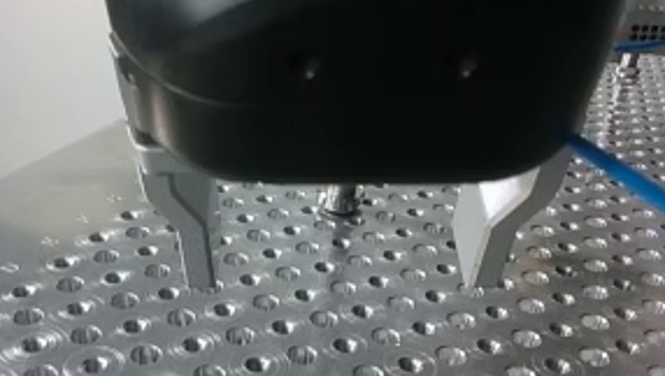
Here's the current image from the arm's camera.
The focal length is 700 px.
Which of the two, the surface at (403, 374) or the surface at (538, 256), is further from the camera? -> That's the surface at (538, 256).
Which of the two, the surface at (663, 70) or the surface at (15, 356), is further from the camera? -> That's the surface at (663, 70).
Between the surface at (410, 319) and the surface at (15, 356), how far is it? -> Around 11.9 cm.
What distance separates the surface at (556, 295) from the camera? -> It's 25.0 cm away.
